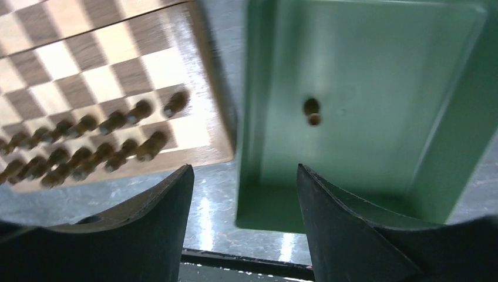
To look directly at the board at column 99, row 55, should a person facing the camera head-on turn right or left?
A) right
B) left
Answer: A
Would the board at column 99, row 55 be on the right or left hand side of a person facing the camera head-on?
A) right
B) left
Answer: A
